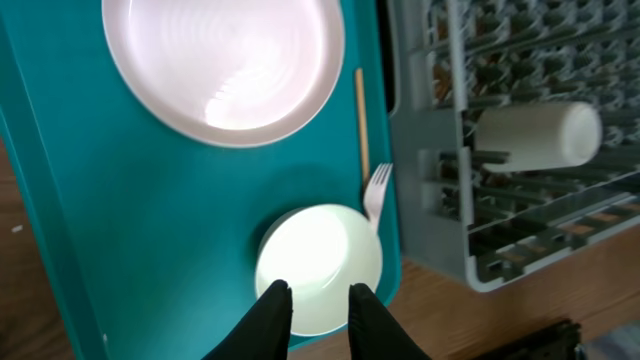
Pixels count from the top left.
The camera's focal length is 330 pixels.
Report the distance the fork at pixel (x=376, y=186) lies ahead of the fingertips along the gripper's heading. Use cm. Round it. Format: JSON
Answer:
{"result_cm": 22}
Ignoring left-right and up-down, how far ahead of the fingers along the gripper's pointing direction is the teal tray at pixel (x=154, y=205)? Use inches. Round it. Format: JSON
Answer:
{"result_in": 6}
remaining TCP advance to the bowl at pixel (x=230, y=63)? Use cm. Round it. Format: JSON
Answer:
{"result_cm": 22}
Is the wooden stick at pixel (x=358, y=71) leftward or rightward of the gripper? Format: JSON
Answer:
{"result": "right"}
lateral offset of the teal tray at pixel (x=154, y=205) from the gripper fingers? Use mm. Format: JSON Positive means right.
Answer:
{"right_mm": -139}
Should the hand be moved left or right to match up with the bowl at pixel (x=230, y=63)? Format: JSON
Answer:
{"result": "left"}
